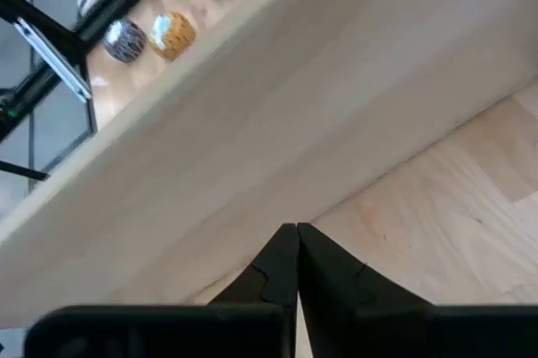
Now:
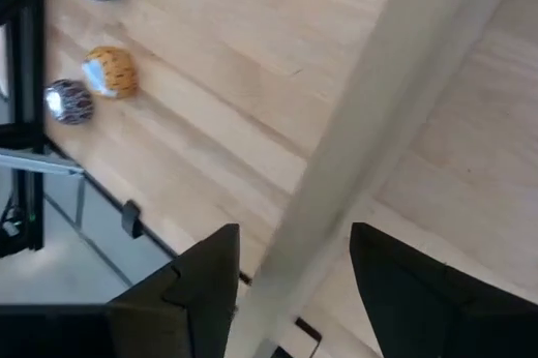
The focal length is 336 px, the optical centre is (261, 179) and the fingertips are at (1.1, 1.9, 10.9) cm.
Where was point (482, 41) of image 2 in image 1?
[441, 142]
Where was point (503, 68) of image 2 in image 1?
[447, 167]
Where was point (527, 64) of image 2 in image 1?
[464, 172]
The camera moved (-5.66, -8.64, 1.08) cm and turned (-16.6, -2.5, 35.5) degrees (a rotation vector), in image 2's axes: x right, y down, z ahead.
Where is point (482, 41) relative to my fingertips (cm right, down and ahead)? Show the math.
In image 1: (441, 142)
Lens distortion: small
Corrected for the turn = (441, 142) rotated by (16.6, 2.5, -35.5) degrees = (388, -82)
Shift in y = -82 - 41 = -123 px
Pixels from centre = -82 - 179 = -261 px
Depth = (focal length × move down - pixels from centre × move ahead) / shift = (336 × (-8.64) - (-261) × 1.08) / (-123) = (-2903.04 - (-281.88)) / (-123) = -2621.16 / (-123) = 21.3 cm
Right of the camera ≈ 14.2 cm
Down from the camera ≈ -8.8 cm
Offset = (right, down, depth) - fingertips = (14.2, -8.8, 21.3) - (1.1, 1.9, 10.9) = (13.1, -10.7, 10.4) cm
Would closing now pinch that exact spot? no
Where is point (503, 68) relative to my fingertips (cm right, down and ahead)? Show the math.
In image 1: (447, 167)
Lens distortion: small
Corrected for the turn = (447, 167) rotated by (16.6, 2.5, -35.5) degrees = (408, -58)
Shift in y = -58 - 68 = -126 px
Pixels from centre = -58 - 179 = -237 px
Depth = (focal length × move down - pixels from centre × move ahead) / shift = (336 × (-8.64) - (-237) × 1.08) / (-126) = (-2903.04 - (-255.96)) / (-126) = -2647.08 / (-126) = 21.0 cm
Right of the camera ≈ 15.3 cm
Down from the camera ≈ -7.0 cm
Offset = (right, down, depth) - fingertips = (15.3, -7.0, 21.0) - (1.1, 1.9, 10.9) = (14.2, -8.9, 10.1) cm
Would closing now pinch that exact spot? no
